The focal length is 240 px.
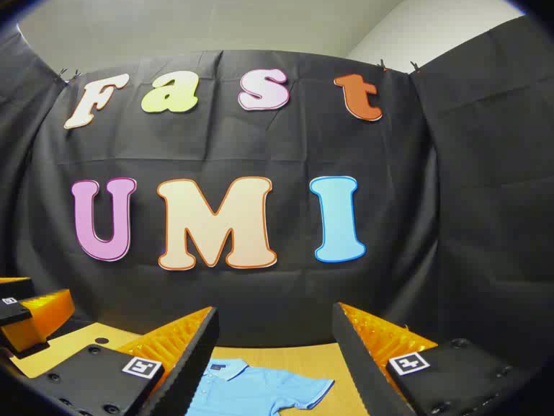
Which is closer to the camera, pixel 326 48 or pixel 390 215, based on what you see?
pixel 390 215

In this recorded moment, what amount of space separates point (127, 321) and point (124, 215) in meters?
0.44

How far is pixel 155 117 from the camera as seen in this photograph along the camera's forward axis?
0.70m

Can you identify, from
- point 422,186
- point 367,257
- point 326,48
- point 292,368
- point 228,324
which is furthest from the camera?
point 326,48

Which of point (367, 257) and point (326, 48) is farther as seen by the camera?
point (326, 48)

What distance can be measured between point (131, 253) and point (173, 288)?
0.606ft

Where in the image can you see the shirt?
(240, 409)

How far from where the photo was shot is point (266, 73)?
85.5 cm

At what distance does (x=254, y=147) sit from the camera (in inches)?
29.62

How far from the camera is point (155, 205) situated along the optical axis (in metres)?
0.64

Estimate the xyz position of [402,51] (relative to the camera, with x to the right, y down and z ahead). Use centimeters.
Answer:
(89.9, -126.5, 108.7)

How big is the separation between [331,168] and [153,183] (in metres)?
0.59

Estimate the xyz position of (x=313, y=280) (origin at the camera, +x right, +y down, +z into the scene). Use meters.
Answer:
(0.113, 0.254, 0.673)

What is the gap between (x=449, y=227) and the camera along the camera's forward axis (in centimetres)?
72.3

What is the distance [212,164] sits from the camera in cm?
71.1

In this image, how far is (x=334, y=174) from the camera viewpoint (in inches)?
30.12

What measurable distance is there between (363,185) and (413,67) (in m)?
1.11

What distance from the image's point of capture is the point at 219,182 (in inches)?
27.46
